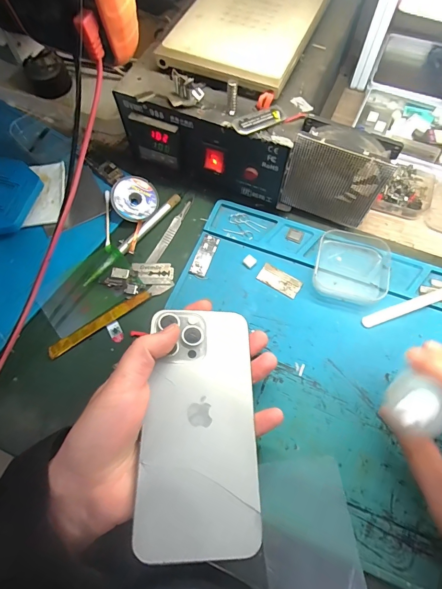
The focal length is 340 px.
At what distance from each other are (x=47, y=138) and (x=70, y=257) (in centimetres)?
16.4

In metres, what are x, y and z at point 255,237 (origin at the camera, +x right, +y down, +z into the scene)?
(0.034, -0.056, 0.332)

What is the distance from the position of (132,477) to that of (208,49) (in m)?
0.325

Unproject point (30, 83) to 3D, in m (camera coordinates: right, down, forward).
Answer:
(-0.210, -0.233, 0.374)

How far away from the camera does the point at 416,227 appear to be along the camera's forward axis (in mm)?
339

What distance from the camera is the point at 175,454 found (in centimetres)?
21.6

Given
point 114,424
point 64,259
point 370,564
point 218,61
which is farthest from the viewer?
point 64,259

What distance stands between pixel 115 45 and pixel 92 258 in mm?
172

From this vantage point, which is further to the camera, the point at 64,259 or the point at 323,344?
the point at 64,259

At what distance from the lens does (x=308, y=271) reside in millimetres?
313

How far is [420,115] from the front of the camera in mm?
387

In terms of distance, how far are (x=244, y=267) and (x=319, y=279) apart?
6.9 centimetres

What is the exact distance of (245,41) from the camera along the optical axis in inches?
11.25

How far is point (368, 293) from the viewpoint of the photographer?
30.1cm

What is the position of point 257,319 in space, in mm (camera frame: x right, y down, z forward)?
(32, 22, 297)

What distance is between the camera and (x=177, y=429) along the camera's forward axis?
0.223 metres

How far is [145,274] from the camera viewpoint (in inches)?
12.48

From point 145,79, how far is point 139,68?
0.013 metres

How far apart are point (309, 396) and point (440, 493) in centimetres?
9.9

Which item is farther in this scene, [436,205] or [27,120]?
[27,120]

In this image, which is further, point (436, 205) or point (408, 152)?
point (408, 152)

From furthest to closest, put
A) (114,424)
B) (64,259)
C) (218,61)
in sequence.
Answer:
(64,259) → (218,61) → (114,424)

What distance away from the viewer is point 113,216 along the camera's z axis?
0.341 metres
